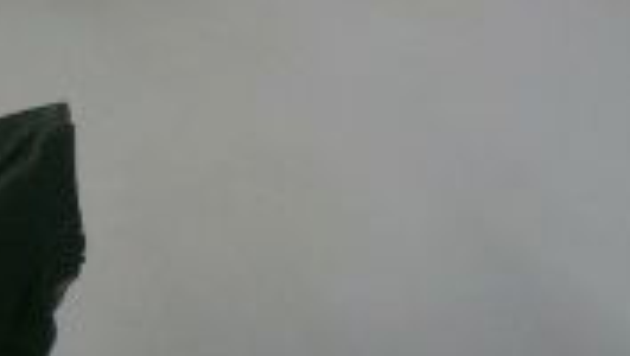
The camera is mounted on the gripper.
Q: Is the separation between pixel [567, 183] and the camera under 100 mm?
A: nope
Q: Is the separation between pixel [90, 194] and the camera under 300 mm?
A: yep
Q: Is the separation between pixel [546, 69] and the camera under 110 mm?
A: nope
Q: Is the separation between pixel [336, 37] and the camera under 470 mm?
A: yep
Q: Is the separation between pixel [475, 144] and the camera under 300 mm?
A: yep
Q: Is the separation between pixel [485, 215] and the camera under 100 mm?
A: nope
